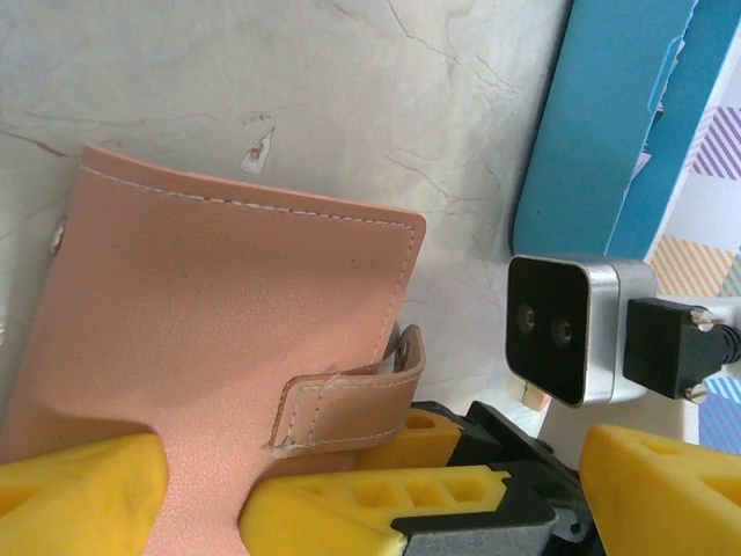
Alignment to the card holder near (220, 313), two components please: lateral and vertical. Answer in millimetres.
Move the gripper 28 mm left and 29 mm up.

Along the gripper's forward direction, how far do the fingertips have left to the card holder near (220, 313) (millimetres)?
7 mm more.

